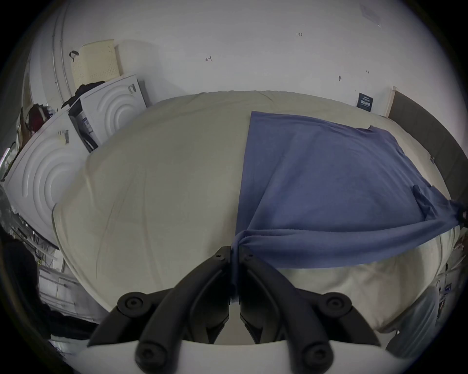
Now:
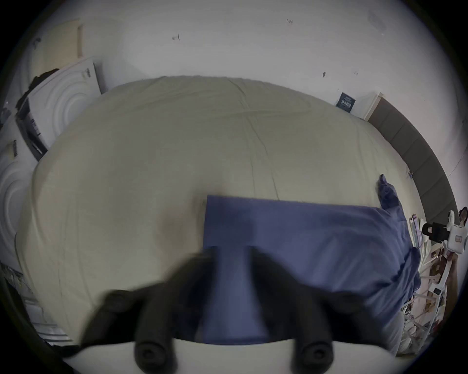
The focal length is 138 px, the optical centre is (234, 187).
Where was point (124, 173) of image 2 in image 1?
[199, 141]
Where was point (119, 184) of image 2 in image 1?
[195, 146]
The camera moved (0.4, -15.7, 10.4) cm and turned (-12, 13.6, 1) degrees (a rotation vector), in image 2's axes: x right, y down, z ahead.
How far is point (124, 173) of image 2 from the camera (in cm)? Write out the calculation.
In image 1: (199, 141)
Lens distortion: too large to triangulate
Depth: about 16.9 cm
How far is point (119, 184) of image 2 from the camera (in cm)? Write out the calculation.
In image 1: (195, 146)
Lens distortion: too large to triangulate
Depth: about 16.0 cm
